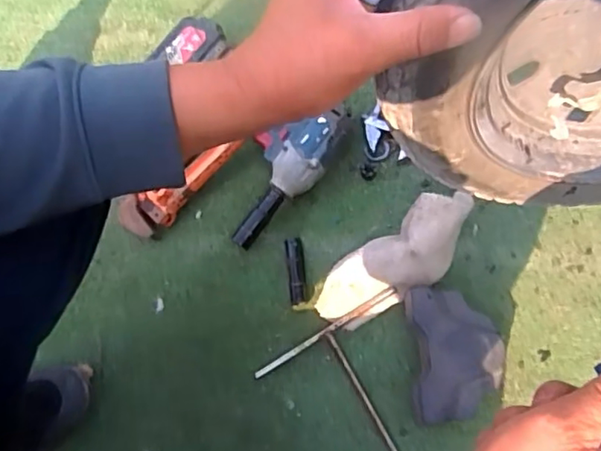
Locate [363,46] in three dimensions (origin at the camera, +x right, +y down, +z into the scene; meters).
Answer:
(0.033, -0.093, 0.297)

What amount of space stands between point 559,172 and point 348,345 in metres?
0.290

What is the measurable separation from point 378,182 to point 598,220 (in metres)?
0.264

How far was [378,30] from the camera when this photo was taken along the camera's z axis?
296mm

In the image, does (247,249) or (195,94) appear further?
(247,249)

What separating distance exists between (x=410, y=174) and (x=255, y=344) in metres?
0.281

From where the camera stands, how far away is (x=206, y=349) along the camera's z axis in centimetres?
66.7

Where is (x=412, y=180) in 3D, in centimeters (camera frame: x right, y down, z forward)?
(13.9, -5.6, 70.8)

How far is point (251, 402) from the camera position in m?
0.630

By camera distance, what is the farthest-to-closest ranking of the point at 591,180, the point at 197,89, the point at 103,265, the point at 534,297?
the point at 103,265
the point at 534,297
the point at 591,180
the point at 197,89

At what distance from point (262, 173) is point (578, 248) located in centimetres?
38.8

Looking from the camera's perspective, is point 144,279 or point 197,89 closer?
point 197,89

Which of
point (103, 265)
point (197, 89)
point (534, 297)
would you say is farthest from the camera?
point (103, 265)

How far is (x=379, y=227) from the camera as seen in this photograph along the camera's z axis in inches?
27.06

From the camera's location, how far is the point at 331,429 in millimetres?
615

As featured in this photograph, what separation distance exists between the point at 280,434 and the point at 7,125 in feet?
1.411

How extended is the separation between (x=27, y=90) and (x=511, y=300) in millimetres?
525

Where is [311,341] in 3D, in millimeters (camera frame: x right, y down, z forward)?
(13, 130, 643)

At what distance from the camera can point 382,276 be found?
24.77 inches

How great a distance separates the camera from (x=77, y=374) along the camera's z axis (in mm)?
661

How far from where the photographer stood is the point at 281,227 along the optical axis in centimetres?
69.9

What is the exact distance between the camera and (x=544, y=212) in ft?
2.203

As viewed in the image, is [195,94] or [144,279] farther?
[144,279]
